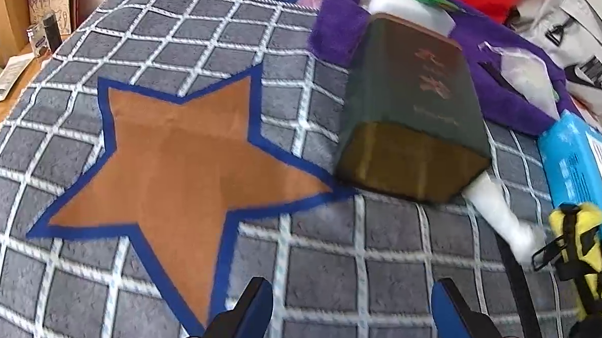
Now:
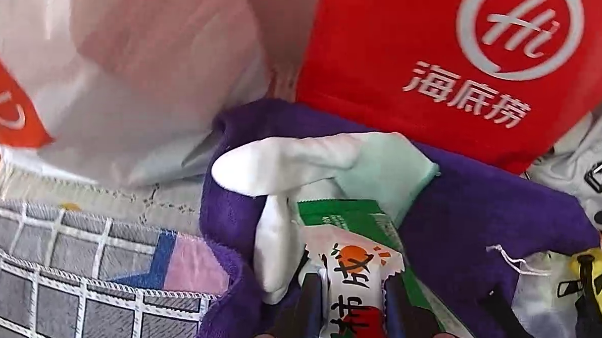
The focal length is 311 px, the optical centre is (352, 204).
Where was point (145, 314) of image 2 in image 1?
[282, 11]
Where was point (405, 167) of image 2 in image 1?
out of view
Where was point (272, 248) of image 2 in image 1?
out of view
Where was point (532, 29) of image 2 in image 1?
out of view
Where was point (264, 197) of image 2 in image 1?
out of view
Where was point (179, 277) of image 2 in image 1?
[305, 3]
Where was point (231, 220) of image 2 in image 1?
out of view
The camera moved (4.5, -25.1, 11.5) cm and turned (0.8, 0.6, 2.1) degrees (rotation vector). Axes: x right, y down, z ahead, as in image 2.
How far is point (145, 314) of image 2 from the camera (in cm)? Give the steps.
In image 1: (282, 11)
Lens distortion: too large to triangulate
Depth ≈ 14.6 cm
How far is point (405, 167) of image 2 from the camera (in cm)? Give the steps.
In image 1: out of view, so can't triangulate
Depth ≈ 21.2 cm
